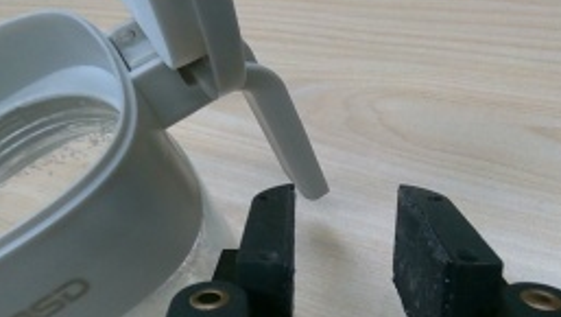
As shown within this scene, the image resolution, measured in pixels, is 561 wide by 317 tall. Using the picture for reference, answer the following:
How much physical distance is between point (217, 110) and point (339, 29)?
8.2 cm

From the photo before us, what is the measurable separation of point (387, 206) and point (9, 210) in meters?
0.18

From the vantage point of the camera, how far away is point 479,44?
0.23m

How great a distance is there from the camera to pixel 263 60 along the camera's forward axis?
0.870 feet

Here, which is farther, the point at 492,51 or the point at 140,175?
the point at 492,51

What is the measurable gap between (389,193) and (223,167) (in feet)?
0.26

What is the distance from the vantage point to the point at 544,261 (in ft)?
0.53

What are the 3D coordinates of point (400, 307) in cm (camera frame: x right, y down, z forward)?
(4.3, 5.2, 16.2)

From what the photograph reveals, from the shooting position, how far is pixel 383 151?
20.7cm

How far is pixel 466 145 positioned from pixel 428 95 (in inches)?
1.35

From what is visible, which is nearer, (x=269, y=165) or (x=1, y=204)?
(x=269, y=165)

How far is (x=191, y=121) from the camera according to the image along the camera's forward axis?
0.814 ft

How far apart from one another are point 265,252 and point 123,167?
4.0cm

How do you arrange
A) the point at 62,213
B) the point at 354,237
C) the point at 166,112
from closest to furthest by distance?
the point at 62,213 < the point at 166,112 < the point at 354,237

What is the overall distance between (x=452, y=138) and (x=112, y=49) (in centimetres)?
14.4

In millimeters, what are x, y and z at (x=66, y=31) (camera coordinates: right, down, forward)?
(-55, -33, 129)

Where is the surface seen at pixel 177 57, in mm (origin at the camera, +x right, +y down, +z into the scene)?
(-23, -22, 109)

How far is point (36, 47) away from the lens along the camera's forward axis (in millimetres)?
132

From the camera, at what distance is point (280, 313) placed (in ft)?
0.24

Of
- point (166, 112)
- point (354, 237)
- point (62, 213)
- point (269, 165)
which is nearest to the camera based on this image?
point (62, 213)

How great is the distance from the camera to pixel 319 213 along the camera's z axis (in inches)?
7.67

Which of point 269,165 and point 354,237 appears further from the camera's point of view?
point 269,165

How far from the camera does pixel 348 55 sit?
251 mm
